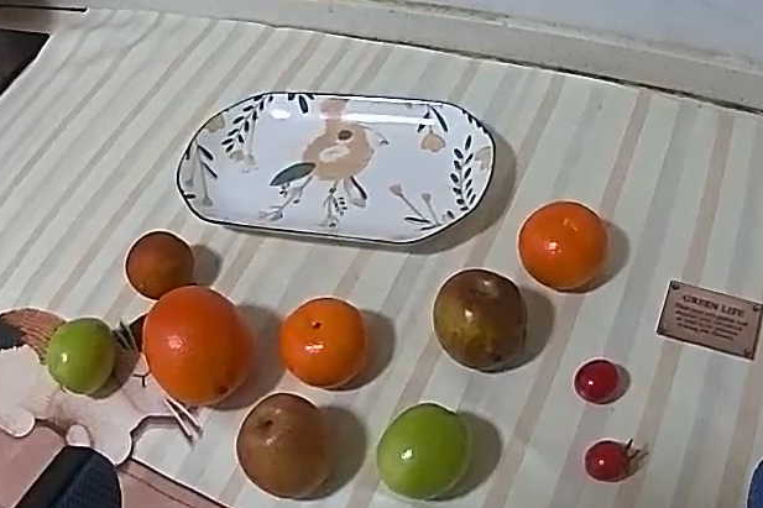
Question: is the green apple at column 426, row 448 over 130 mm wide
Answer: No

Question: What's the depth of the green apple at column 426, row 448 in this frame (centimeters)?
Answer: Estimated at 45.6 cm.

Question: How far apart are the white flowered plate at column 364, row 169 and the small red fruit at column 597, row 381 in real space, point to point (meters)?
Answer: It's about 0.280 m.

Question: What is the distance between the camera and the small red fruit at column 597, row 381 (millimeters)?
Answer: It's roughly 500 mm from the lens.

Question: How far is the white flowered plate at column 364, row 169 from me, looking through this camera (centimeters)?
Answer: 66.1 cm from the camera.

